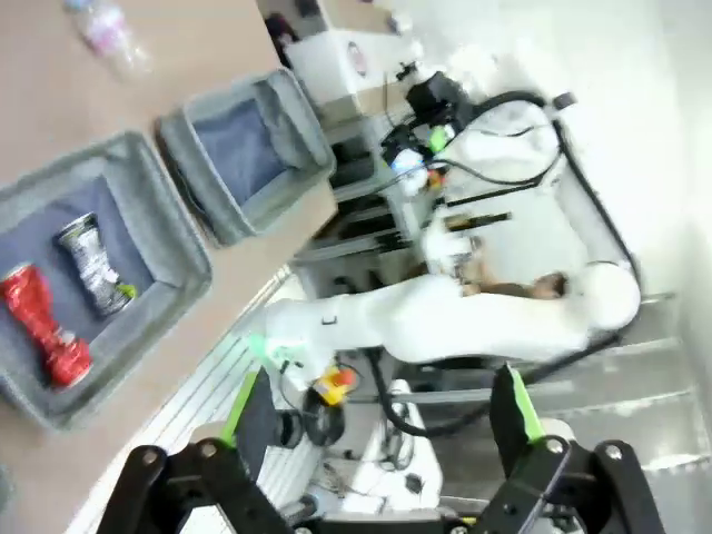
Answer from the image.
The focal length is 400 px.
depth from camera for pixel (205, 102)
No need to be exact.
53 cm
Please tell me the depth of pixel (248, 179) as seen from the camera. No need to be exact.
66 cm
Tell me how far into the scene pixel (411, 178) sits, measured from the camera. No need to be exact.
185 cm
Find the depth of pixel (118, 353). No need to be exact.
40 cm
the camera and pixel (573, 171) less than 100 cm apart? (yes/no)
yes
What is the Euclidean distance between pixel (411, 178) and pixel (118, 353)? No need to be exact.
163 cm
